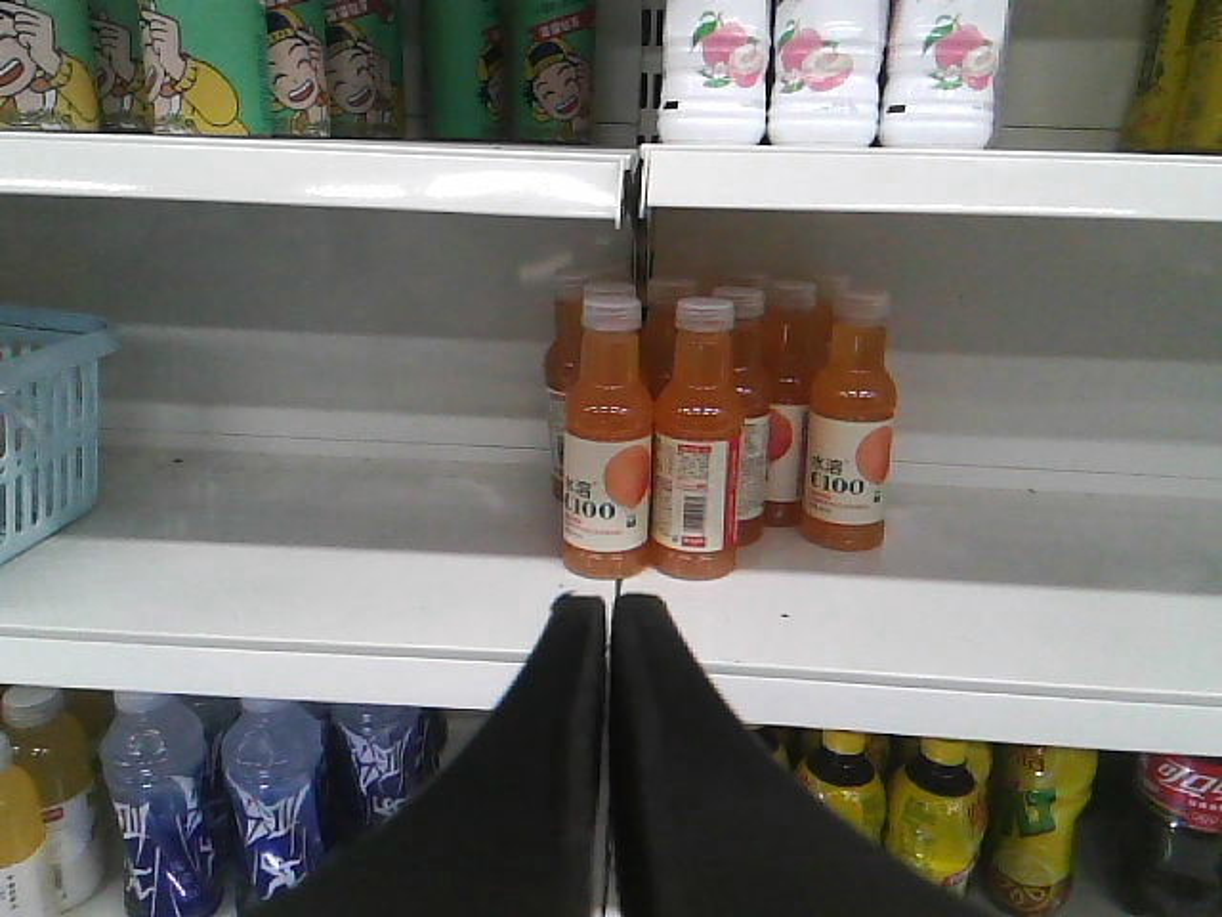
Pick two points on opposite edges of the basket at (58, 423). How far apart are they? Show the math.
Real size ~ 16.8 cm
Edge pixels: (58, 312), (58, 528)
Apparent size = 528 - 312 = 216 px
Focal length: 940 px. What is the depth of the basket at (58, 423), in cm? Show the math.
Distance = focal length * real size / apparent size = 940 * 16.8 / 216 = 73.1 cm
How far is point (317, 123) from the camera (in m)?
0.60
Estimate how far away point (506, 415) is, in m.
0.88
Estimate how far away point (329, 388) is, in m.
0.88
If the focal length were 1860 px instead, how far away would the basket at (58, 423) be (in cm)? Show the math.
Distance = focal length * real size / apparent size = 1860 * 16.8 / 216 = 144.7 cm
